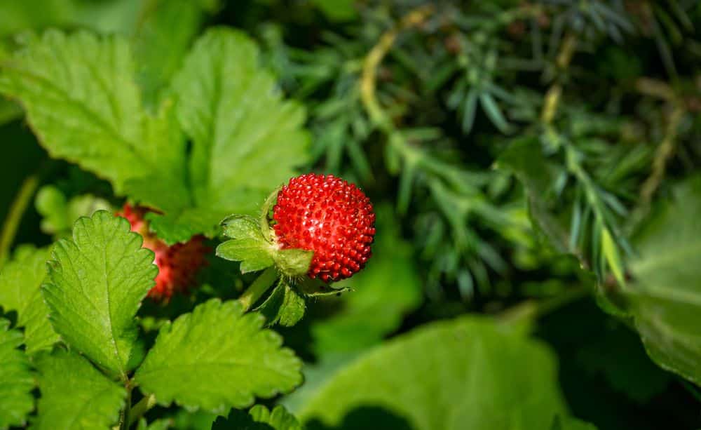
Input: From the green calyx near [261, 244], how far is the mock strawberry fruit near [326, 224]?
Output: 0.7 cm
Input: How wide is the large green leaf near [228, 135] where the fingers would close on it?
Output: 1.8 cm
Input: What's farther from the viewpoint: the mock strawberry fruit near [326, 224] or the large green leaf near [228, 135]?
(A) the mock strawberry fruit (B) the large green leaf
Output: (B) the large green leaf
